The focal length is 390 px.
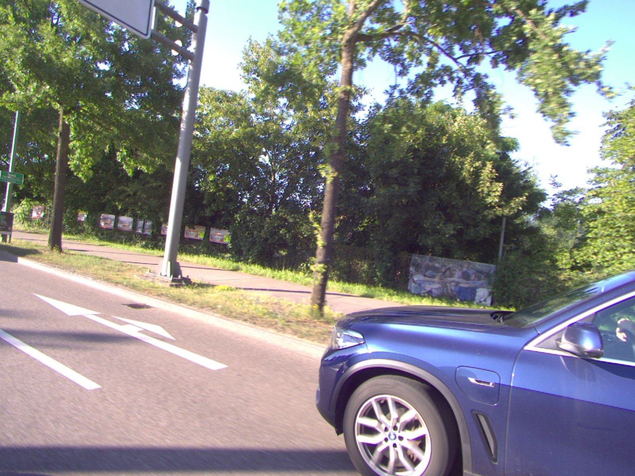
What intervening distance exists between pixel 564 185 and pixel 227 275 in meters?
15.8

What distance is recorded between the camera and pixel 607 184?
57.5 feet

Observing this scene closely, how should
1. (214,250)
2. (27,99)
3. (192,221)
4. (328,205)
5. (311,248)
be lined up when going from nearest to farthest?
(328,205), (27,99), (311,248), (192,221), (214,250)

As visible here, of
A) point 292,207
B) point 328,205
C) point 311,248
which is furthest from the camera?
point 311,248

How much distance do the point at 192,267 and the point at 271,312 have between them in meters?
8.03

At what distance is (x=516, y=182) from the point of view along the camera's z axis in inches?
654

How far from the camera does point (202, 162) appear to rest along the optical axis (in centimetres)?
1661

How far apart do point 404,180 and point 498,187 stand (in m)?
3.38

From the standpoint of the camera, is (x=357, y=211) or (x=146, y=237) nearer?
(x=357, y=211)

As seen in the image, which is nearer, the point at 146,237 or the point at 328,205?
the point at 328,205

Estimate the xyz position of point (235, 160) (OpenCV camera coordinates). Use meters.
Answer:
(-3.46, -3.14, 16.59)

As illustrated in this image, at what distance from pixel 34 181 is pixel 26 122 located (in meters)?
10.9

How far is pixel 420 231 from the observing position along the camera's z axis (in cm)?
1702

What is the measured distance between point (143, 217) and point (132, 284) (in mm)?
13702

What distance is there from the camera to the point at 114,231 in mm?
24019

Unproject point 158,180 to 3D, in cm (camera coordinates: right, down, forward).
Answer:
(-827, -286, 2026)

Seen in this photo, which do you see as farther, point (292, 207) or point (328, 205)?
point (292, 207)

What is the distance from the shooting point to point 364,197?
1724 centimetres

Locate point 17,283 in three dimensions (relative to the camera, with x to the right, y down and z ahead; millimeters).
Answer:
(-6520, 944, 8302)

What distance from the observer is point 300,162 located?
1800 cm

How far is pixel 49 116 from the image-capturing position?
804 inches

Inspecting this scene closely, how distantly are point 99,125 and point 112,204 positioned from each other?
35.1ft

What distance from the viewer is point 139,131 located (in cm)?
1214
